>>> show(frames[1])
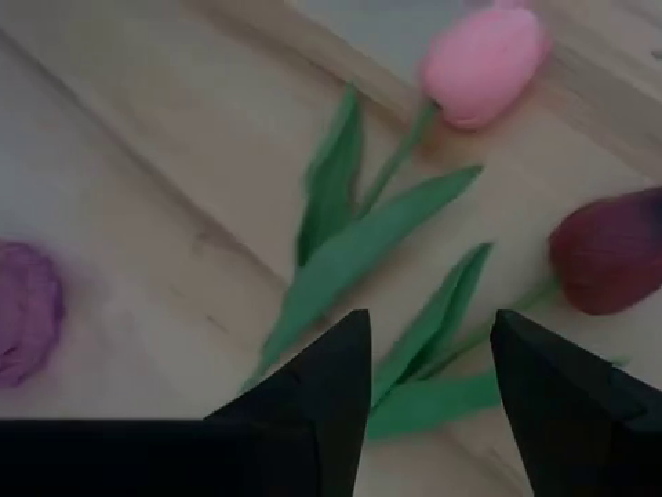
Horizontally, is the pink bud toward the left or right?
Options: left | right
right
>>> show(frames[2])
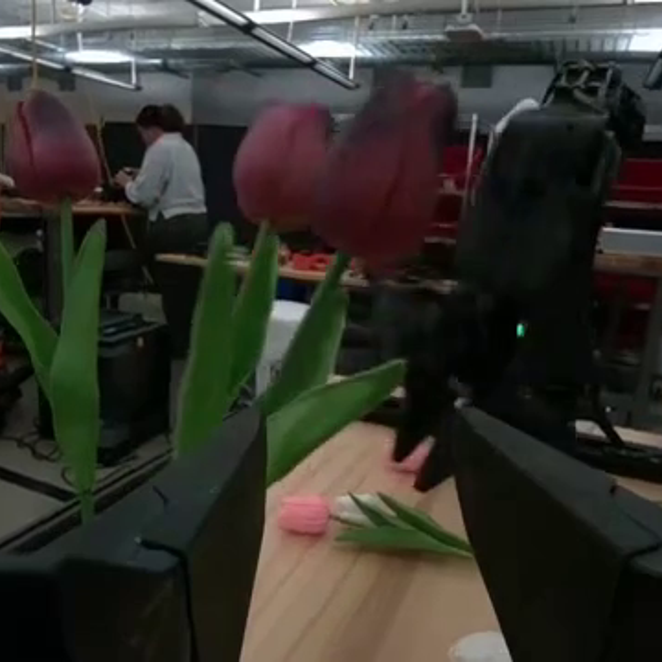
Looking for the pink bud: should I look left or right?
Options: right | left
left
